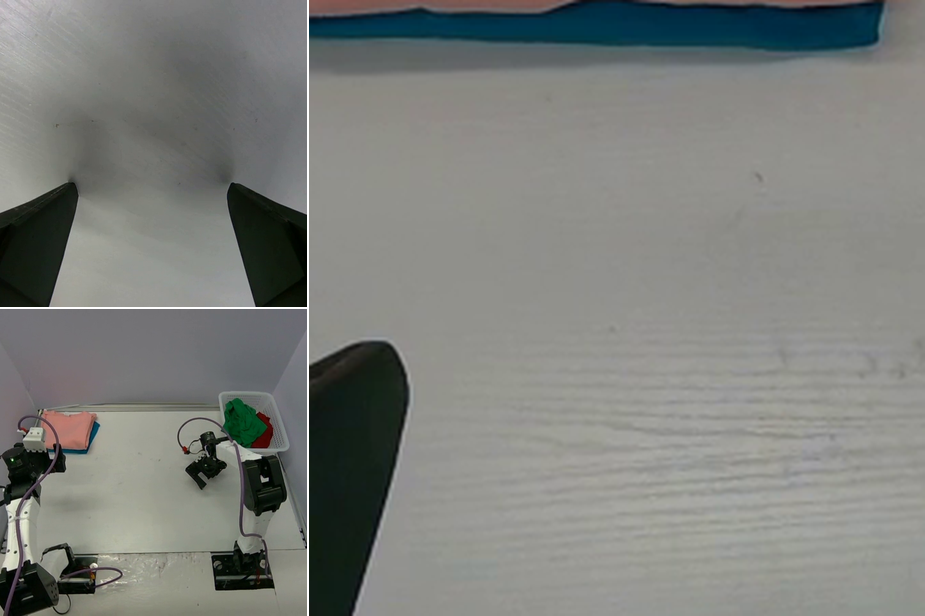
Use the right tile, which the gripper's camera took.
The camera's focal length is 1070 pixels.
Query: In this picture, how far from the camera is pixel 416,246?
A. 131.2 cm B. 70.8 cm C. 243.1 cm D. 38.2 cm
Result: D
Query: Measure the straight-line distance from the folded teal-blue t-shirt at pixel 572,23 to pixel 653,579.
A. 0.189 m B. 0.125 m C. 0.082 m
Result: A
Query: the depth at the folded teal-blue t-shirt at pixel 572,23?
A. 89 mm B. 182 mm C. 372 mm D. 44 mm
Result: C
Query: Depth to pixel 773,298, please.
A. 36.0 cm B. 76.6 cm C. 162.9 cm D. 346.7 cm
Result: A
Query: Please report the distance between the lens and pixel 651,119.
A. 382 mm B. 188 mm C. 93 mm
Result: A
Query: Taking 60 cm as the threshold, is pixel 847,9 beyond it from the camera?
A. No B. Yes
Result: A
